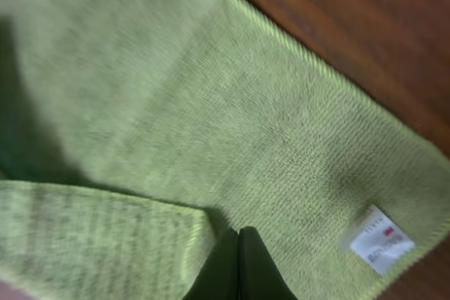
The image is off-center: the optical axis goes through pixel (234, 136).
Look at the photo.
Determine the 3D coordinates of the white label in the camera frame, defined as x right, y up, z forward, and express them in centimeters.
(6.5, -4.8, 14.0)

